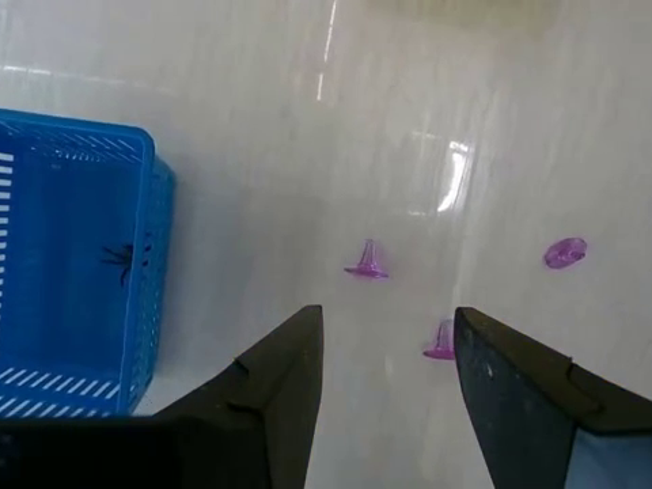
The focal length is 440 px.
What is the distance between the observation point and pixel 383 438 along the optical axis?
0.846ft

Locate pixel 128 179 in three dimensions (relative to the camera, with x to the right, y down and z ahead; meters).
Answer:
(-0.111, -0.036, 0.253)

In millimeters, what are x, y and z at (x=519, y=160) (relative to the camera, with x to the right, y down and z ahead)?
(108, -47, 240)

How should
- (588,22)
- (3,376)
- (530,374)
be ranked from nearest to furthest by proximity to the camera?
(530,374)
(588,22)
(3,376)

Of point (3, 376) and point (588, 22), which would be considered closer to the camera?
point (588, 22)

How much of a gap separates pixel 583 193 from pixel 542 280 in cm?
5.4

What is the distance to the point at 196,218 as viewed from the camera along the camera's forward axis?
0.844 ft

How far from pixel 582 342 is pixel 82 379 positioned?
0.947ft

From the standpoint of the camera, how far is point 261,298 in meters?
0.258

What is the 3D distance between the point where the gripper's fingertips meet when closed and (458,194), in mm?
155

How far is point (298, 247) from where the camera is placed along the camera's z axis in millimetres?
254

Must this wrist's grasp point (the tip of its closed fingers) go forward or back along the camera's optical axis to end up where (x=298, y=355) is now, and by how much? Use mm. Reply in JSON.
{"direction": "back", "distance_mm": 31}

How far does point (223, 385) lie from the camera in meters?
0.067

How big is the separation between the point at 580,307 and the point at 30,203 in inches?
12.61

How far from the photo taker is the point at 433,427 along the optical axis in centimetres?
25.5

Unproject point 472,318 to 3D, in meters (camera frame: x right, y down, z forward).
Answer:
(0.032, 0.016, 0.095)

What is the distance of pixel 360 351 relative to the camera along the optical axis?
255 millimetres

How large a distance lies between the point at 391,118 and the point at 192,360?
182mm

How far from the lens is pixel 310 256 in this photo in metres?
0.254

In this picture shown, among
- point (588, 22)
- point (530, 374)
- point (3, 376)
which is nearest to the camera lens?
point (530, 374)

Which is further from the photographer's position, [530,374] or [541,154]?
[541,154]

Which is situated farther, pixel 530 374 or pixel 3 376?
pixel 3 376

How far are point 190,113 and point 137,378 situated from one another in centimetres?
14.5

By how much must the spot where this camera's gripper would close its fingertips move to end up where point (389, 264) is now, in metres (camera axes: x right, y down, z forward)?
(0.020, -0.009, 0.142)

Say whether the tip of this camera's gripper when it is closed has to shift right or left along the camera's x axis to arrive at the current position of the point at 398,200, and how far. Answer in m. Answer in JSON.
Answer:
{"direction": "right", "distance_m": 0.025}

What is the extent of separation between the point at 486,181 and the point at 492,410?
185mm

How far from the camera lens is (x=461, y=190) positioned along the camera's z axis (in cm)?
24.4
